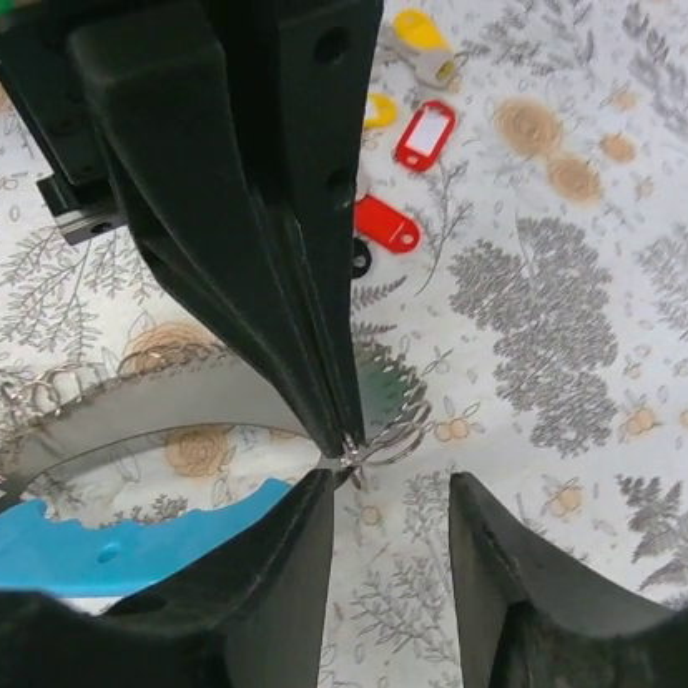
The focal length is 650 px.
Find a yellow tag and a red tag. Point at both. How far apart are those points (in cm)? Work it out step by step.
Yellow tag: at (414, 25), depth ≈ 37.6 cm
Red tag: at (432, 123), depth ≈ 35.4 cm
Difference across the image ≈ 6.8 cm
Depth difference = 37.6 - 35.4 = 2.2 cm
Total distance = sqrt(difference across the image^2 + depth difference^2) = sqrt(6.8^2 + 2.2^2) = 7.1 cm
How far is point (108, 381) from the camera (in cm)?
28.0
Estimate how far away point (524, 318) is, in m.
0.33
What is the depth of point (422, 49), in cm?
37.2
